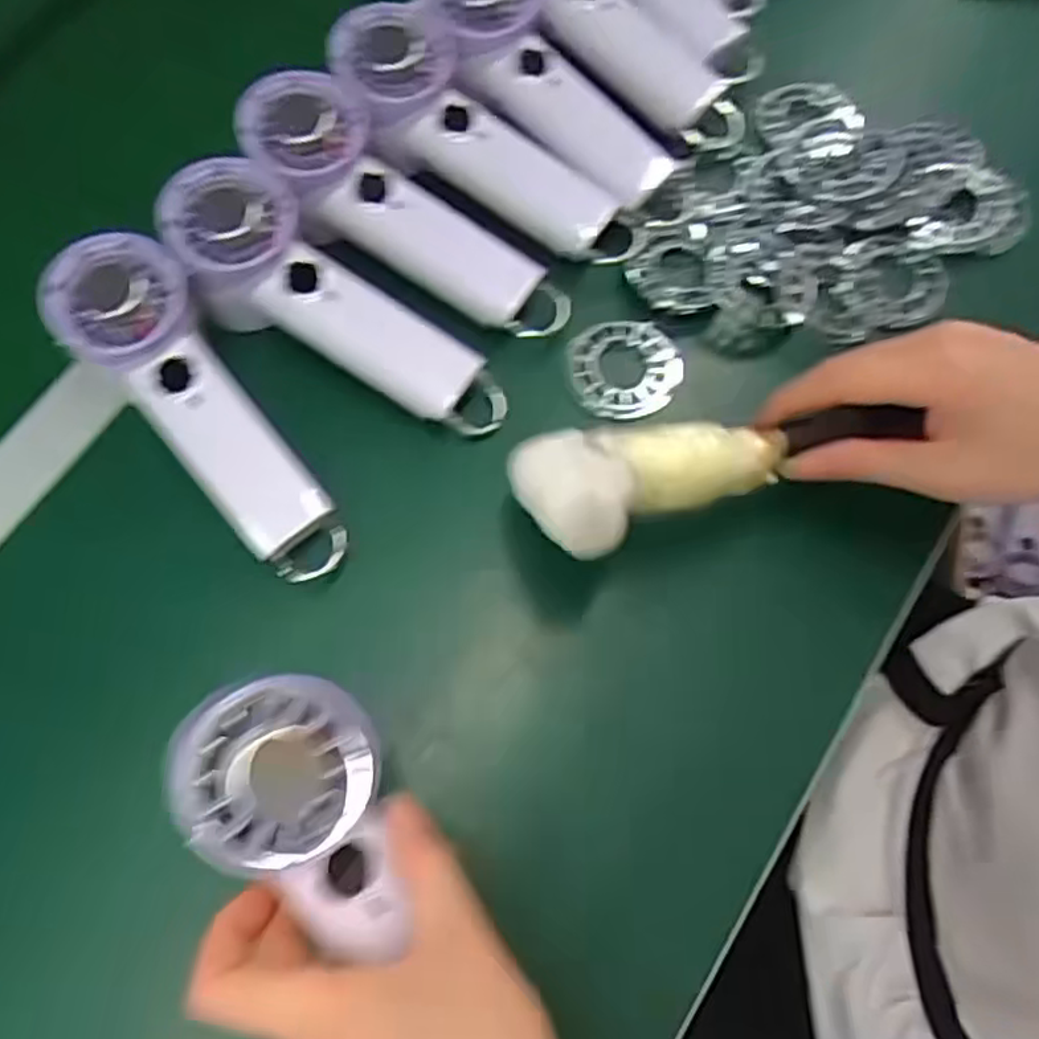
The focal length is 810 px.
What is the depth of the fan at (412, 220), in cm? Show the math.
Edge pixels: (257, 80), (544, 337)
Real size ≈ 20.7 cm
Apparent size = √((544 - 257)² + (337 - 80)²) = 385 px
Depth = focal length · real size / apparent size = 810 · 20.7 / 385 = 43.6 cm
